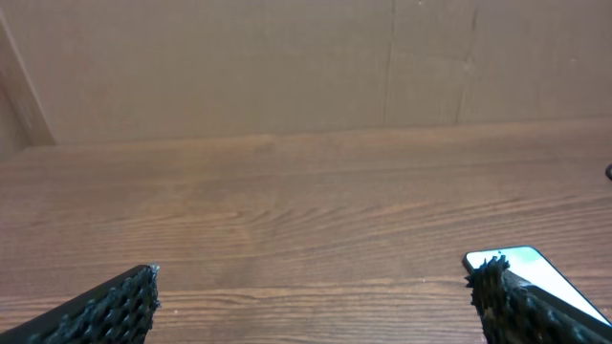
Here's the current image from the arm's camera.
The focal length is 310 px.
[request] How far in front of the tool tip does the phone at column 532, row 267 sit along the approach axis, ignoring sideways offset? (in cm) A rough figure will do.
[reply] 15 cm
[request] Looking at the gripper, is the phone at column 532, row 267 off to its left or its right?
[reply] right
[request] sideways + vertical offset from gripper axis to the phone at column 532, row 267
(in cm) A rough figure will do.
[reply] 21 cm right, 14 cm down
